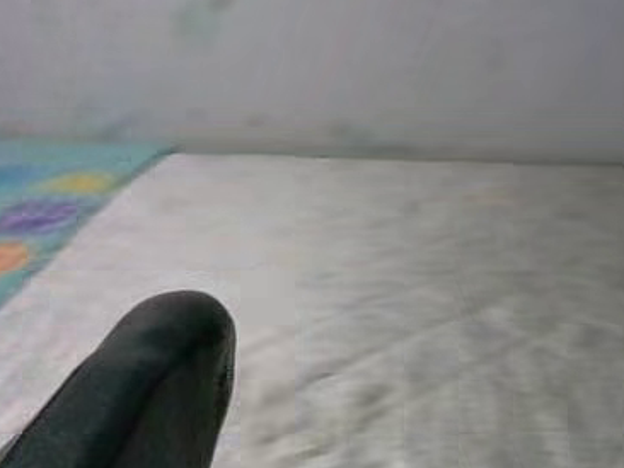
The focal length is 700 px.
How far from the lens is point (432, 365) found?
0.749 metres

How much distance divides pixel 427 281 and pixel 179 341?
2.846ft

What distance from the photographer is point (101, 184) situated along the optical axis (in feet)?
4.236

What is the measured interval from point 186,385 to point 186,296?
1.4 centimetres

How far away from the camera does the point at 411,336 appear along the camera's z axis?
80.4 centimetres

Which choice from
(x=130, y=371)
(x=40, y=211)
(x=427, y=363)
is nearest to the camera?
(x=130, y=371)

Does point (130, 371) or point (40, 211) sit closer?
point (130, 371)

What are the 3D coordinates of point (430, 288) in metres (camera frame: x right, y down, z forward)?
(0.158, 0.073, 0.912)

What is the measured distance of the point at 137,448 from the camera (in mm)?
70

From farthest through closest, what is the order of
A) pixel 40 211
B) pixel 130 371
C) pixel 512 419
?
1. pixel 40 211
2. pixel 512 419
3. pixel 130 371

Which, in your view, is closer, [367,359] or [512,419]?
[512,419]

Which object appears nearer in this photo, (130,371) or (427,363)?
(130,371)

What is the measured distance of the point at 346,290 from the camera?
917mm

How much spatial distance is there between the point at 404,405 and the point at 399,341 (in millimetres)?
124

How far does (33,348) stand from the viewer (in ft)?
2.670

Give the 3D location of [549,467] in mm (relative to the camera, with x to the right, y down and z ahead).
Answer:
(214, 211, 592)

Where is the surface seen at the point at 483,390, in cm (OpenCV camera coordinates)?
(17.9, 16.4, 70.2)

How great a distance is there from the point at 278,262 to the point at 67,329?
285mm

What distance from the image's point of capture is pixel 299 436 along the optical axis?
2.129 feet

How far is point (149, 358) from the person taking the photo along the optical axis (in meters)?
0.079

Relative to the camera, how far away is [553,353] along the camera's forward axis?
0.764 meters

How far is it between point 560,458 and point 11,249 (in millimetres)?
810

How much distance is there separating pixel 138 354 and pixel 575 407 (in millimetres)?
677
